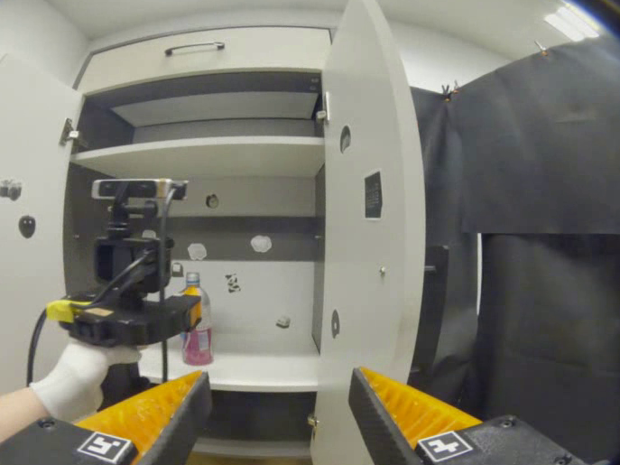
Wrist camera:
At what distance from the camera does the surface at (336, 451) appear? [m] 0.284 metres
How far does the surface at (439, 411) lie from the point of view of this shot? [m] 0.086 metres
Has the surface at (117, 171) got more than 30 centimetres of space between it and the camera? Yes
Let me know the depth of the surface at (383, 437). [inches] 3.2 inches
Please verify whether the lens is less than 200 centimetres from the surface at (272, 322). Yes
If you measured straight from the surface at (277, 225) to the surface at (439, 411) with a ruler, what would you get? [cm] 63.8 centimetres
